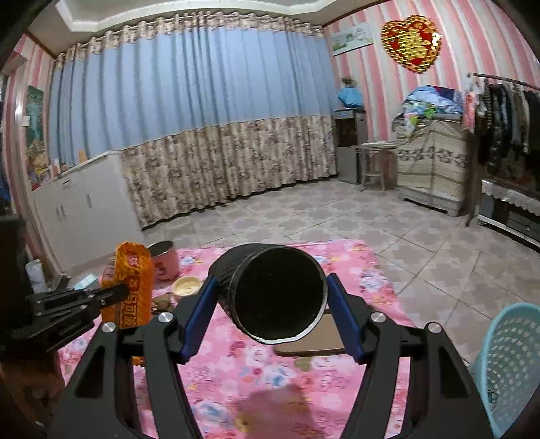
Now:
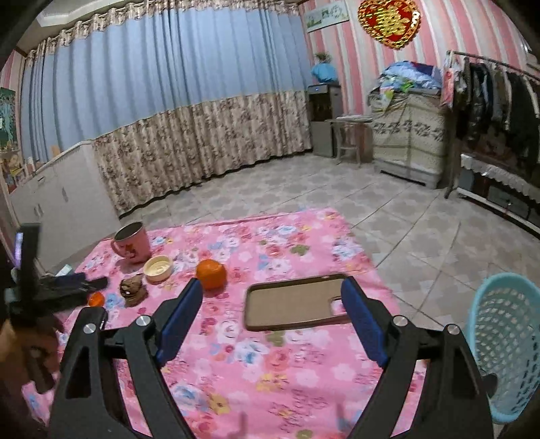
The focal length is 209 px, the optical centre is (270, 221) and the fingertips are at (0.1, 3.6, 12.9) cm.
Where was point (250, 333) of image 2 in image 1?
[279, 358]
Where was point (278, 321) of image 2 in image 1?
[306, 348]
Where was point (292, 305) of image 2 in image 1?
[320, 333]
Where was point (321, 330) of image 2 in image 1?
[346, 358]
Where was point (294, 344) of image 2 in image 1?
[320, 369]
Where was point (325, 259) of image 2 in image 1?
[352, 290]
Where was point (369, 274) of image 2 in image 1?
[393, 306]
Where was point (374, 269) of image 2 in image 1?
[397, 300]
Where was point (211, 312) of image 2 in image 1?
[240, 335]
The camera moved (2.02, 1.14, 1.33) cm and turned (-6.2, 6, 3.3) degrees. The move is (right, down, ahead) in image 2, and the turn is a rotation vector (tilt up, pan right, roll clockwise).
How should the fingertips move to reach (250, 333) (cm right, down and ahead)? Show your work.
In image 1: (279, 358)
Lens distortion: too large to triangulate
Estimated depth ~ 22.3 cm
Right of the camera ~ -2.3 cm
Down from the camera ~ 13.3 cm
Offset = (right, down, depth) - fingertips = (-2.3, 13.3, 22.3) - (0.1, 3.6, 12.9) = (-2.4, 9.7, 9.4) cm
Would the fingertips close on that exact spot? no
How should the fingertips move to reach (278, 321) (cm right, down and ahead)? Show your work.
In image 1: (306, 348)
Lens distortion: too large to triangulate
Estimated depth ~ 23.2 cm
Right of the camera ~ 1.0 cm
Down from the camera ~ 12.0 cm
Offset = (right, down, depth) - fingertips = (1.0, 12.0, 23.2) - (0.1, 3.6, 12.9) = (0.9, 8.4, 10.3) cm
Would the fingertips close on that exact spot? no
